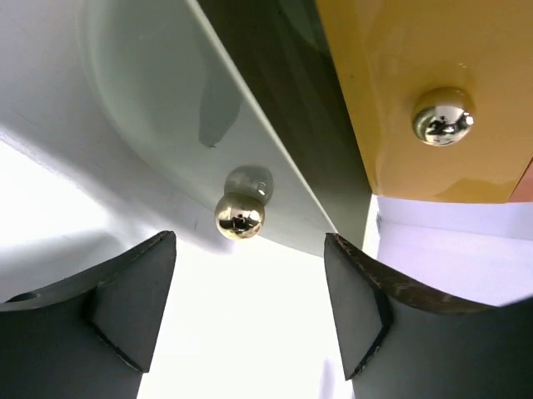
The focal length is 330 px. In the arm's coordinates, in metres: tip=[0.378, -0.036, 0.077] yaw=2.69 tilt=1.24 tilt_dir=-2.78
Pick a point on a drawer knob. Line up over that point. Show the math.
Drawer knob: at (240, 216)
Spot straight below the gripper: (246, 239)
Offset right in the image ≈ -0.004 m
Offset up in the image ≈ 0.010 m
Image right, in the arm's axes = (cos(yaw), sin(yaw)) = (cos(2.69), sin(2.69)) = (-0.900, 0.436)
Image up, in the arm's axes = (-sin(yaw), cos(yaw)) = (-0.436, -0.900)
Move = offset right · image right + offset up · image up = -0.004 · (-0.900, 0.436) + 0.010 · (-0.436, -0.900) = (-0.001, -0.011) m
Goal = tip + move = (0.378, -0.036) + (-0.001, -0.011) = (0.377, -0.047) m
Length of the move = √((-0.001)² + (-0.011)²) = 0.011 m
Lined up before moving (within 0.02 m)? 0.011 < 0.02, so yes
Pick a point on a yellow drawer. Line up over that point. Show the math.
Yellow drawer: at (400, 82)
Spot straight below the gripper: (246, 239)
Offset right in the image ≈ 0.018 m
Offset up in the image ≈ 0.066 m
Image right, in the arm's axes = (cos(yaw), sin(yaw)) = (cos(2.69), sin(2.69)) = (-0.900, 0.436)
Image up, in the arm's axes = (-sin(yaw), cos(yaw)) = (-0.436, -0.900)
Move = offset right · image right + offset up · image up = 0.018 · (-0.900, 0.436) + 0.066 · (-0.436, -0.900) = (-0.045, -0.052) m
Goal = tip + move = (0.378, -0.036) + (-0.045, -0.052) = (0.333, -0.088) m
Length of the move = √((-0.045)² + (-0.052)²) = 0.069 m
Lined up before moving (within 0.02 m)? 0.069 ≥ 0.02, so no
